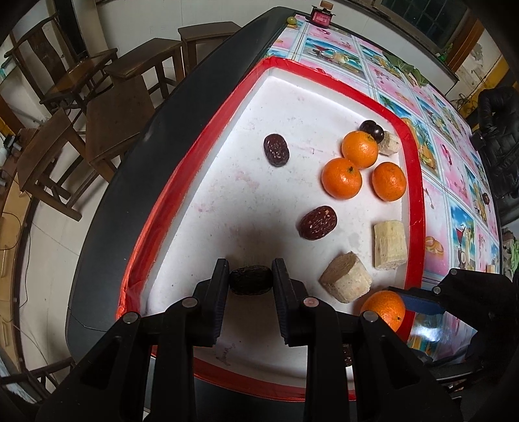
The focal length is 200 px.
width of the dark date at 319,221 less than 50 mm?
Yep.
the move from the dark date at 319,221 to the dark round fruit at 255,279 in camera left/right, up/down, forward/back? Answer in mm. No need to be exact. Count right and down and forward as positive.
-45, 33, -15
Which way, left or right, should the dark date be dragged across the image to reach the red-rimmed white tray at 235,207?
left
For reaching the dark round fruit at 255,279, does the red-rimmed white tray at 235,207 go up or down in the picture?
down
